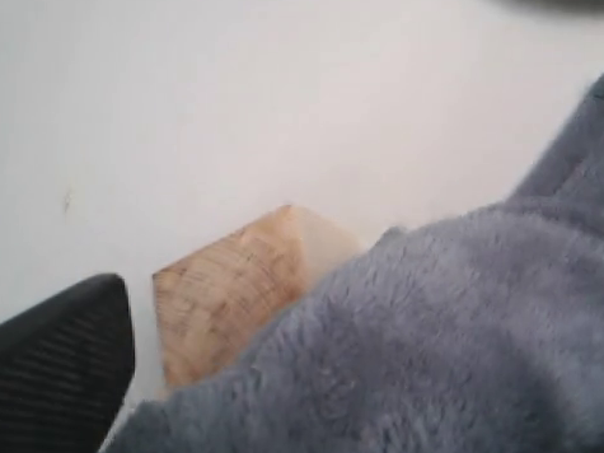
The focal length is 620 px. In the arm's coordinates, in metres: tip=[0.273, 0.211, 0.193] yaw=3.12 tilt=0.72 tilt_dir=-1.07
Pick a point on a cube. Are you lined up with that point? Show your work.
Cube: pixel (223, 288)
Going straight down, the gripper lands at: (540, 349)
Gap right in the image ≈ -0.130 m
Gap up in the image ≈ 0.024 m
Image right, in the arm's axes = (cos(yaw), sin(yaw)) = (cos(3.12), sin(3.12)) = (-1.000, 0.022)
Image up, in the arm's axes = (-sin(yaw), cos(yaw)) = (-0.022, -1.000)
Move = gap right × image right + gap up × image up = -0.130 × (-1.000, 0.022) + 0.024 × (-0.022, -1.000) = (0.129, -0.027) m
Target = tip + move = (0.273, 0.211) + (0.129, -0.027) = (0.402, 0.184) m
Distance to move = √(0.129² + (-0.027)²) = 0.132 m
Lined up (within 0.02 m)? 0.132 ≥ 0.02, so no
